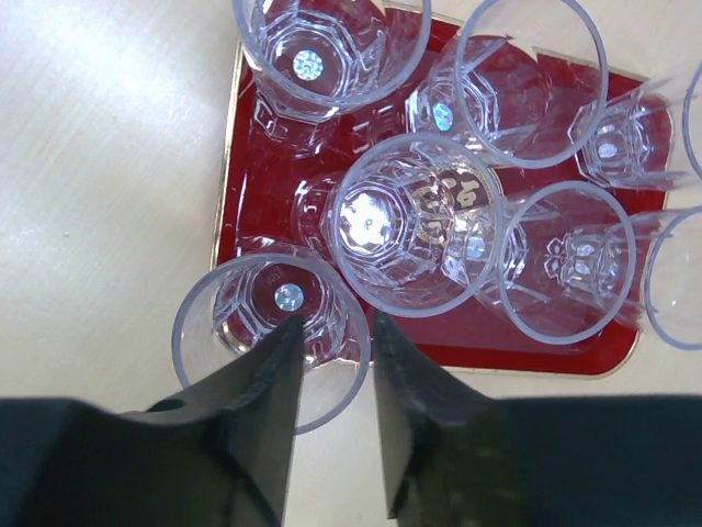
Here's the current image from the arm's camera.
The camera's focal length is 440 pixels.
- the spot at (444, 356) distance to camera: 229 mm
- distance from camera to the spot at (90, 96): 184 mm
- camera-to-spot at (34, 284) distance: 187 mm
